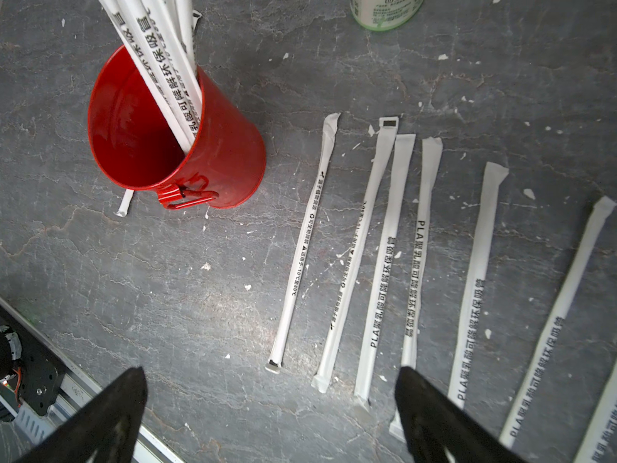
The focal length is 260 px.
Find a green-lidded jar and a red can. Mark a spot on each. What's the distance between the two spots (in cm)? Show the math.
Green-lidded jar: at (376, 16), depth ≈ 21.4 cm
Red can: at (140, 156), depth ≈ 21.3 cm
Difference across the image ≈ 22.3 cm
Depth difference = 21.4 − 21.3 = 0.1 cm
Total distance = √(difference across the image² + depth difference²) = √(22.3² + 0.1²) = 22.3 cm
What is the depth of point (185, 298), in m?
0.288
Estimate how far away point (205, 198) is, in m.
0.196
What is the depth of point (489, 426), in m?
0.202
